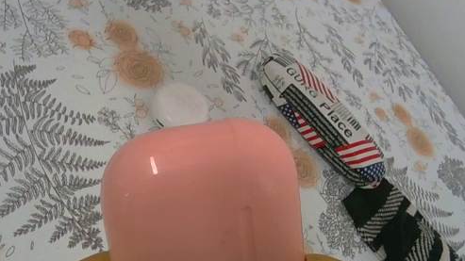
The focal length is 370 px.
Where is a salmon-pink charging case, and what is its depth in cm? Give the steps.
Pixel: (201, 201)
Edge pixels: (111, 258), (302, 234)
Apparent size = sqrt((302 - 111)**2 + (258 - 234)**2) = 193 px
Real size ~ 4.2 cm
Depth = focal length * real size / apparent size = 370 * 4.2 / 193 = 8.1 cm
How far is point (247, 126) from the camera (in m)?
0.082
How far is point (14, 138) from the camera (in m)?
0.258
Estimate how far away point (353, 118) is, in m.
0.371
